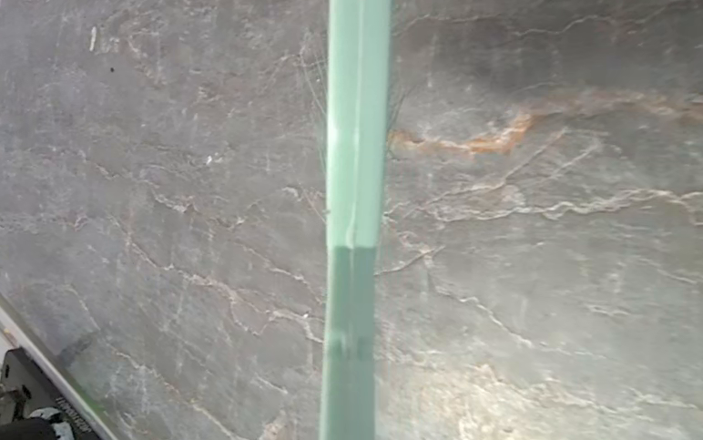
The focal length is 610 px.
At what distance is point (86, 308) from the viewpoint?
1.494ft

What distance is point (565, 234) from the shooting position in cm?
24.5

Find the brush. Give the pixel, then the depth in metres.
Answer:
[355, 41], 0.098 metres

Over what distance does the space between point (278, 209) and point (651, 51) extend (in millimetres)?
195

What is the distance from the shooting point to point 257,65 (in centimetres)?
34.6

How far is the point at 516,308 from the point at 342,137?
0.592 ft

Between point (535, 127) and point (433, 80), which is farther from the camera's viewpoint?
point (433, 80)

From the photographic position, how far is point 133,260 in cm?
42.0

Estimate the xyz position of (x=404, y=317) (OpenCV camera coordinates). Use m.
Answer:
(0.025, 0.042, 0.290)

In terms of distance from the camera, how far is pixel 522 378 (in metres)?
0.257

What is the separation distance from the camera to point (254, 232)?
348 millimetres

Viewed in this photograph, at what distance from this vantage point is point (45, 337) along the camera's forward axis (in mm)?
490

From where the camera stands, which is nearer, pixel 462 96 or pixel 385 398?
pixel 462 96

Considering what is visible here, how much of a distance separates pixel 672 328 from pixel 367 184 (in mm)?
173

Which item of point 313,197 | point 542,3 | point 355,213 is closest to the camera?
point 355,213

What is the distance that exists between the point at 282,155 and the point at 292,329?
88 millimetres

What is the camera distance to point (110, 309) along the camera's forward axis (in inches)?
17.12

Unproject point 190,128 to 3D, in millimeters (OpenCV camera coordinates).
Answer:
(-101, -55, 382)
